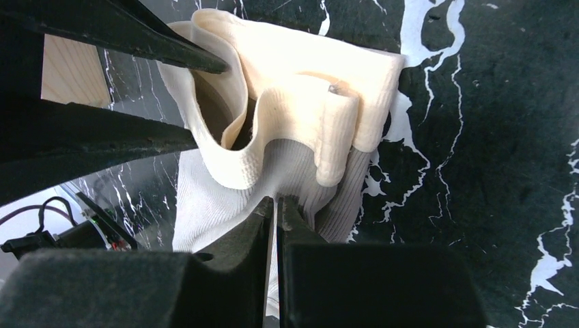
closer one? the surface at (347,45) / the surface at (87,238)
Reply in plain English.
Closer: the surface at (347,45)
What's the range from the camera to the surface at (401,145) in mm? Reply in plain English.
114mm or so.
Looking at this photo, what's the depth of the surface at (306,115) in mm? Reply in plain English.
The depth is 122mm.
